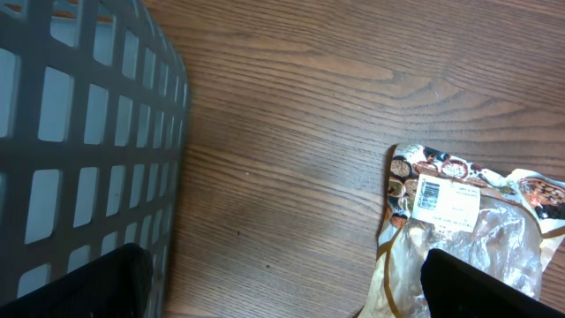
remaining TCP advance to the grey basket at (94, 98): 6 centimetres.
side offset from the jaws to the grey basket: Left: 9 centimetres.
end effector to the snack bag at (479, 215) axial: 13 centimetres.
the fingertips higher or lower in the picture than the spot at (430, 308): Higher.
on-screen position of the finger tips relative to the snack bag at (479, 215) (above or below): Below.
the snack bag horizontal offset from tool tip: Right: 17 centimetres.
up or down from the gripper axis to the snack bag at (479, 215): Down.
